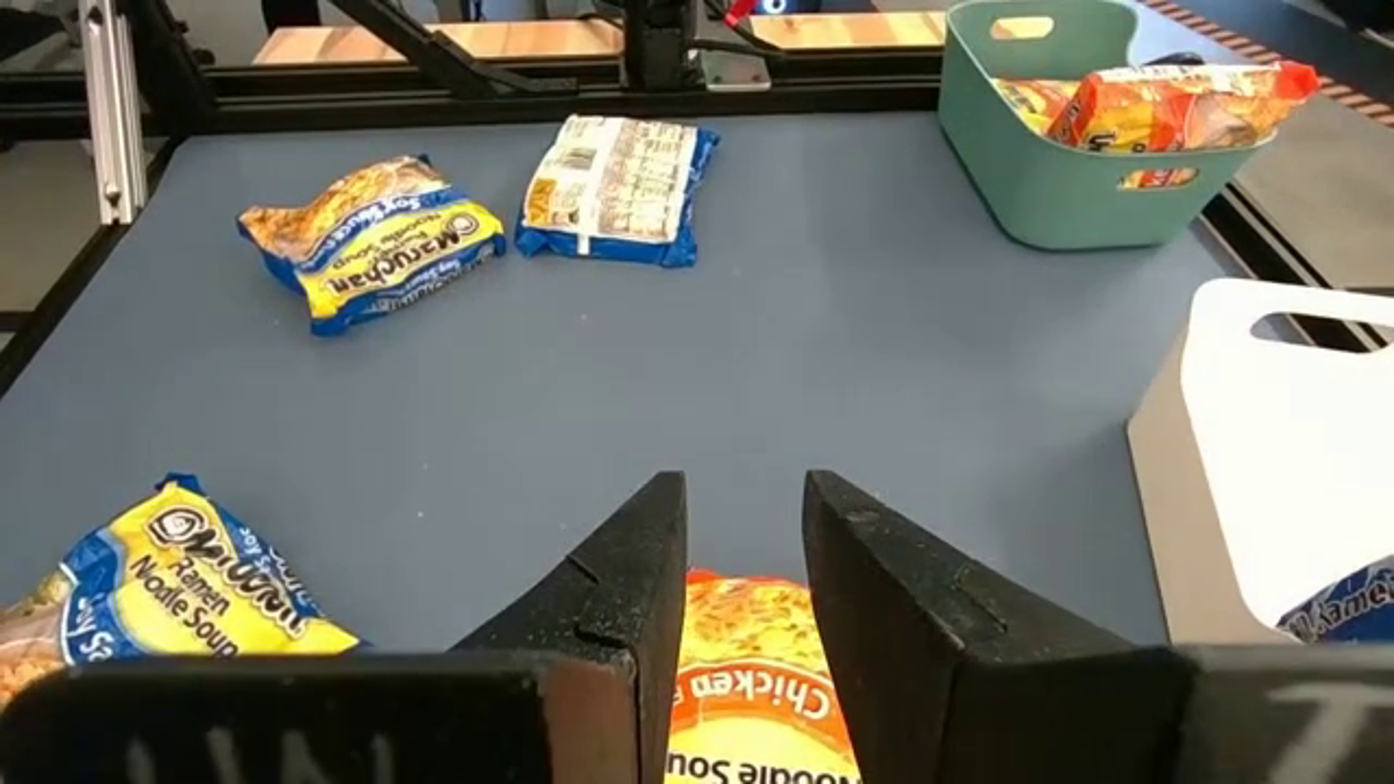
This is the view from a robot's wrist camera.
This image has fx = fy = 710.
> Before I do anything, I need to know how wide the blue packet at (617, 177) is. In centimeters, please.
Roughly 10.0 centimeters
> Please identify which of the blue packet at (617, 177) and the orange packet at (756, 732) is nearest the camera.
The orange packet
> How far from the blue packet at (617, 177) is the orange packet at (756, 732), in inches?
Roughly 13.3 inches
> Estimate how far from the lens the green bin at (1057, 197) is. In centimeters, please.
Roughly 41.0 centimeters
